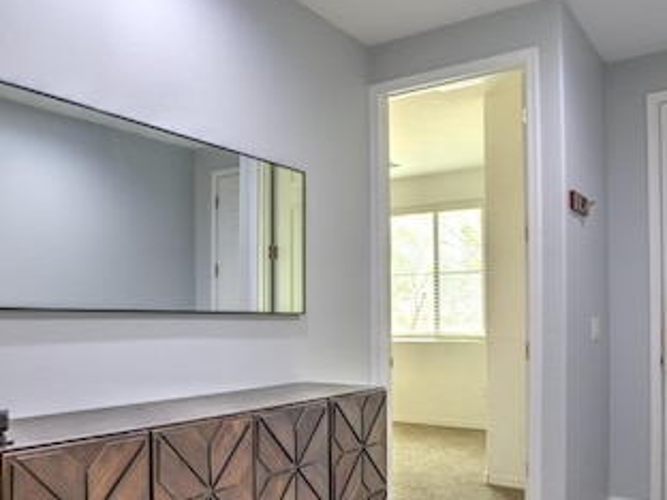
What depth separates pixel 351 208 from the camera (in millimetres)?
3488

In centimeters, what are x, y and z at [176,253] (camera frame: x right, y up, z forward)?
(-58, -2, 240)

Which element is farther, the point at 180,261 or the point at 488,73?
the point at 488,73

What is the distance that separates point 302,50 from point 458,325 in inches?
168

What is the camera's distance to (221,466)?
1.92 metres

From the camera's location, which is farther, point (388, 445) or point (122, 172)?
point (388, 445)

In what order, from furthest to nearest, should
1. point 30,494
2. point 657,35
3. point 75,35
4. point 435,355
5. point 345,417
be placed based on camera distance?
point 435,355 → point 657,35 → point 345,417 → point 75,35 → point 30,494

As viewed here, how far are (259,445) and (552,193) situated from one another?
1911mm

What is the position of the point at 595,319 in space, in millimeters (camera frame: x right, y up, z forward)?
(1411, -396, 3737)

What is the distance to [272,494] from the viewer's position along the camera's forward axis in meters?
2.13

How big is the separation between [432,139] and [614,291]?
2.29m

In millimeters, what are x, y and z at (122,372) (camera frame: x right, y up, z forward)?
(-710, -415, 2141)

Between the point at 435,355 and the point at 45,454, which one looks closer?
the point at 45,454

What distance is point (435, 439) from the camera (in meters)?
6.03

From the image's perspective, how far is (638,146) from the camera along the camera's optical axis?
13.3 feet

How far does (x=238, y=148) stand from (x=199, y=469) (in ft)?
4.57

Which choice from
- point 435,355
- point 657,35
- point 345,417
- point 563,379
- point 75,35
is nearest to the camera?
point 75,35

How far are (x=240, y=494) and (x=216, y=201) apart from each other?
1.14m

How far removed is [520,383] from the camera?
14.5ft

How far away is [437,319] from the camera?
6975 millimetres

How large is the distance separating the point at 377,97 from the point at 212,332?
5.80 feet

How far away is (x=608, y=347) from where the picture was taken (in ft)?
13.1

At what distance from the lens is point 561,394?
313cm
